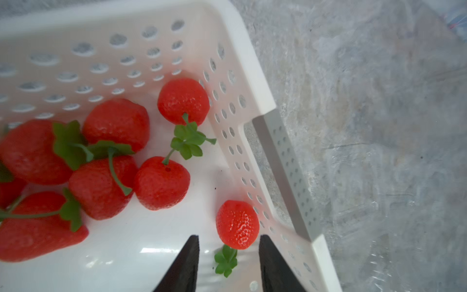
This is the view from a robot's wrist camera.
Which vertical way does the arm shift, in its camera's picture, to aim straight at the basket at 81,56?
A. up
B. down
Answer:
A
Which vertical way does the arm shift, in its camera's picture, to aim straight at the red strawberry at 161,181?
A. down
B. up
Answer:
B
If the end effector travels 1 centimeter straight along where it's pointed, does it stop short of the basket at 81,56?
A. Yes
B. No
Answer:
A
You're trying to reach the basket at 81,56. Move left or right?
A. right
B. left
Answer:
B
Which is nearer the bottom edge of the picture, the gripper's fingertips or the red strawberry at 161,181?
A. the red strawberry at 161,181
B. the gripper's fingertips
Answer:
B
